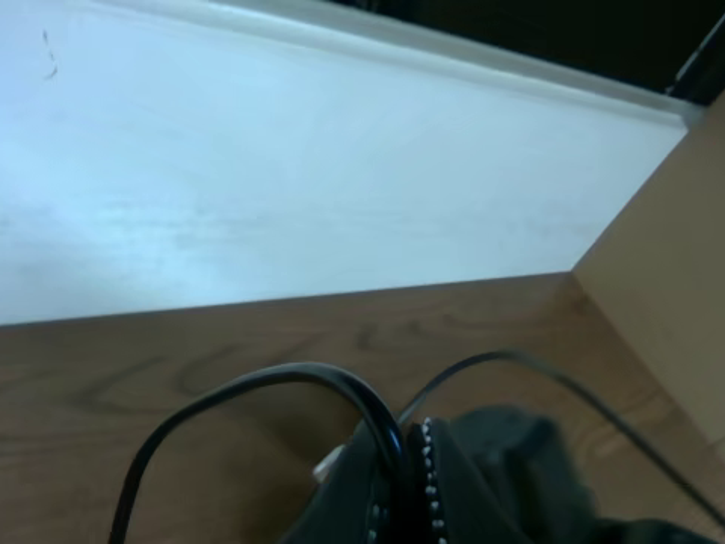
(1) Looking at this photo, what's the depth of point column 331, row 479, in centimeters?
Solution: 7.0 centimeters
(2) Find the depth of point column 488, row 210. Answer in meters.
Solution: 0.744 meters
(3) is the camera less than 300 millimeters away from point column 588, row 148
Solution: no
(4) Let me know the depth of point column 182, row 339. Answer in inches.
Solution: 23.9 inches
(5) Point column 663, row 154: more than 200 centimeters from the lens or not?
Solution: no
